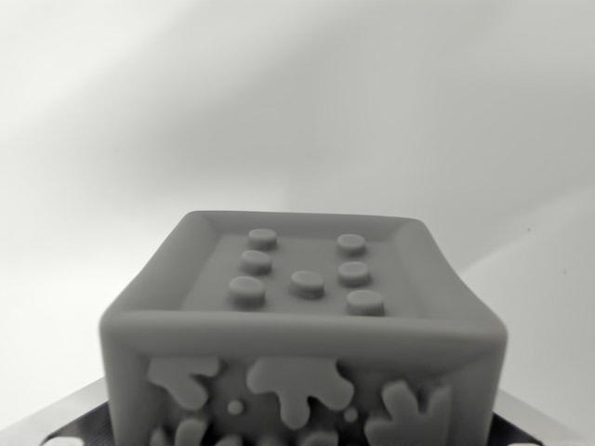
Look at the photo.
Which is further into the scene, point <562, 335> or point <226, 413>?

point <562, 335>

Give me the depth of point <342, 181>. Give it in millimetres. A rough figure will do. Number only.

150

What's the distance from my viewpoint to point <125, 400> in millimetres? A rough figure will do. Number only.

73

